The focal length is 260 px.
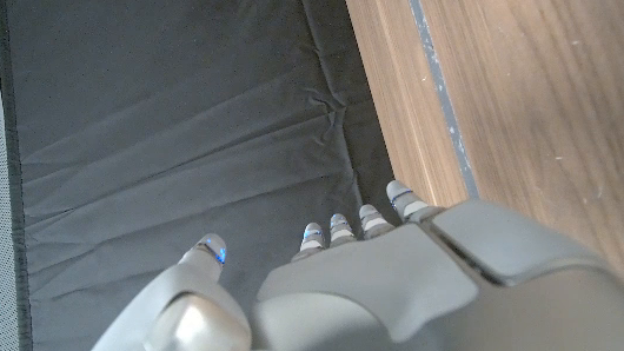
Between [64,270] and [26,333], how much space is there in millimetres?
152

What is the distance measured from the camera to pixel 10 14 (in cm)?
67.2

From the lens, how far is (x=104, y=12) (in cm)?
63.0

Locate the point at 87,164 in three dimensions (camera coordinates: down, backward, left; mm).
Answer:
(-24, -585, 524)

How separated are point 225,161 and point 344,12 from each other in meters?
0.38

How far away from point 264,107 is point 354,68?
197 millimetres

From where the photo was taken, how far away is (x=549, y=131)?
0.487ft

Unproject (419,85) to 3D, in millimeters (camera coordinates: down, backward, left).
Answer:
(-92, -298, -118)

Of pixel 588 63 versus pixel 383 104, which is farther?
pixel 383 104

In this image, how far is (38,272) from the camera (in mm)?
566

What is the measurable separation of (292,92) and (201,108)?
203mm

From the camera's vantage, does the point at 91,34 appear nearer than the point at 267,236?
No

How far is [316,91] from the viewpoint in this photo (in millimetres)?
536

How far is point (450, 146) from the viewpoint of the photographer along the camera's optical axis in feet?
0.87

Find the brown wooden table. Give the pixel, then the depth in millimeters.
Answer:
(540, 78), 145 millimeters

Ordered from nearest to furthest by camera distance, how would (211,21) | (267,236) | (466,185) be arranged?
1. (466,185)
2. (267,236)
3. (211,21)

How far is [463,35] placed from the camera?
20.0 centimetres

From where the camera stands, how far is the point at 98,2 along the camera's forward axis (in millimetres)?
637
